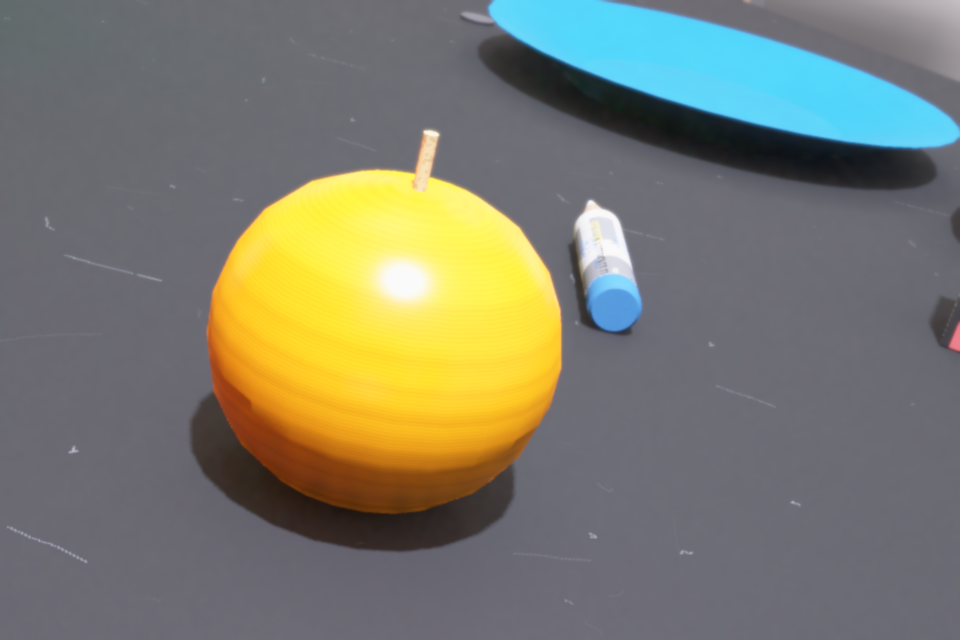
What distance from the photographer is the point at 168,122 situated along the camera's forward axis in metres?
0.411

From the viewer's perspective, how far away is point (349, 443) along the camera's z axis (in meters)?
0.205

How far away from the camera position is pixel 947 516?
0.931 ft

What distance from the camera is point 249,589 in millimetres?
206

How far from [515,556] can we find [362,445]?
4.3 cm

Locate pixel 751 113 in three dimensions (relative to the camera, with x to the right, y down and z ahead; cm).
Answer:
(12.9, -9.8, 60.6)

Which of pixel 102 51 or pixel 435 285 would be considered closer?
pixel 435 285

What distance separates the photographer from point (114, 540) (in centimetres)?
20.9

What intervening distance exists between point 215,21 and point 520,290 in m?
0.377

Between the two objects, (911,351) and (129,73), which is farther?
(129,73)

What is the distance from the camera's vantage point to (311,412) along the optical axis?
204 mm

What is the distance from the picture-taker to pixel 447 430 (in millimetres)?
206

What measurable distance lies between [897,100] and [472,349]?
0.495 metres

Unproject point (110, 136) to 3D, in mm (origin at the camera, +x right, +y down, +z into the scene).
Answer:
(-112, -55, 386)

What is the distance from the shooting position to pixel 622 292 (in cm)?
32.9

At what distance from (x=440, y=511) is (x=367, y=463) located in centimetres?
3.6

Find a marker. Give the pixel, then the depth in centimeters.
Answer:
(606, 271), 33.8 centimeters
